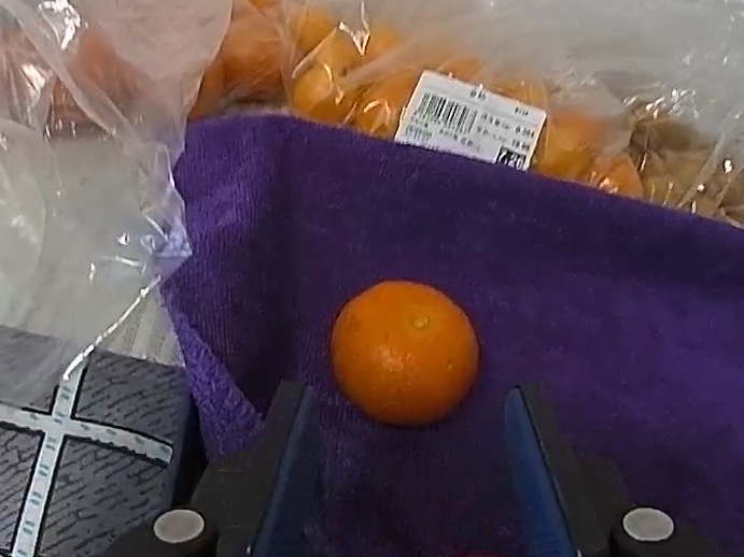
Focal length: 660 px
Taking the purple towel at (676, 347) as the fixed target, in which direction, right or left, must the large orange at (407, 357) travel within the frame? Right
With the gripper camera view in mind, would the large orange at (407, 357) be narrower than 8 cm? Yes
